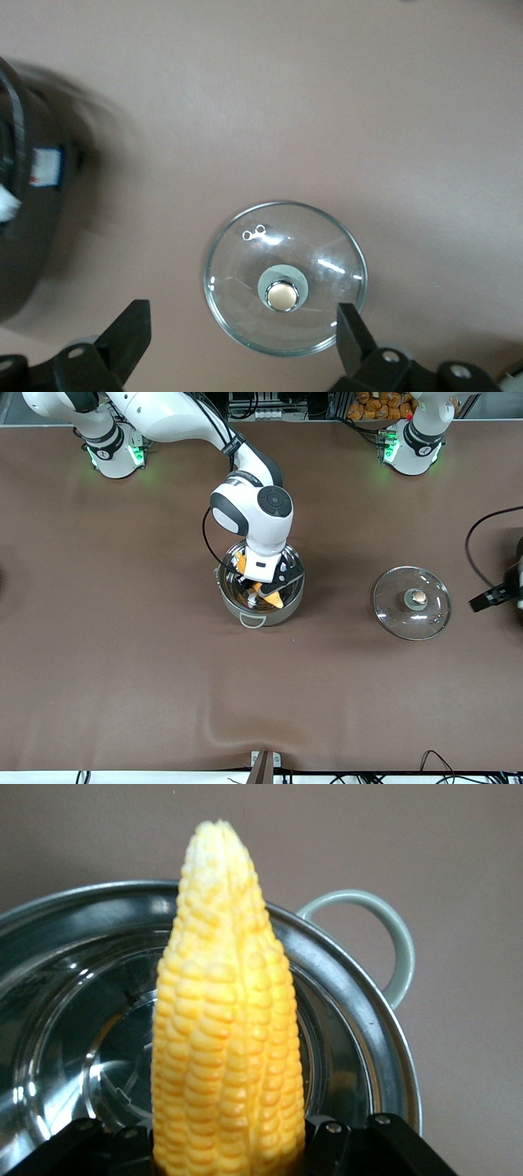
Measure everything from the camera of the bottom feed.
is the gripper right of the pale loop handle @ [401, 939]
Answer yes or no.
No
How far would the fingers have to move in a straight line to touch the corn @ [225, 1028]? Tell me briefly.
Measured at the fingertips, my distance to the corn @ [225, 1028] is 90 millimetres.
